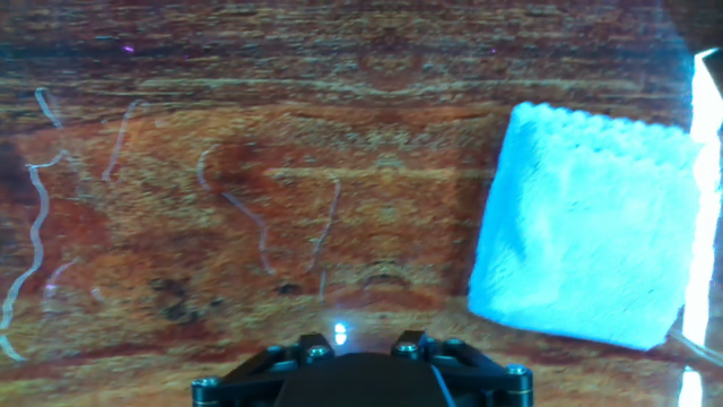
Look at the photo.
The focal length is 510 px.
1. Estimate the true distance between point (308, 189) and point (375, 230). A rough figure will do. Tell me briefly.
0.06 m or so.
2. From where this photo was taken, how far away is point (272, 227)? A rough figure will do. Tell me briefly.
Somewhere near 0.40 m.
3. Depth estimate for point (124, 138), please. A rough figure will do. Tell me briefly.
Looks like 0.39 m.
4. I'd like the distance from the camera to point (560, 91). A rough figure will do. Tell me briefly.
Close to 0.39 m.
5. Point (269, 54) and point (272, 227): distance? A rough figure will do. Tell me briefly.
Straight line: 0.13 m.
